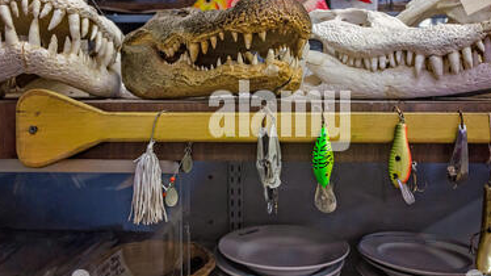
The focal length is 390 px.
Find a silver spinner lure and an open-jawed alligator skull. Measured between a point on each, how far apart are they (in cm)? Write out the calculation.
Silver spinner lure: pixel (269, 162), depth ≈ 43.0 cm
Open-jawed alligator skull: pixel (427, 51), depth ≈ 49.9 cm
Offset in the image plane ≈ 24.2 cm
Depth offset = 49.9 − 43.0 = 6.9 cm
Distance = √(offset in the image plane² + depth offset²) = √(24.2² + 6.9²) = 25.2 cm
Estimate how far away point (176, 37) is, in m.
0.493
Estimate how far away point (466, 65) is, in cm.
49.4
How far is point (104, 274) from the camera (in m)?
0.540
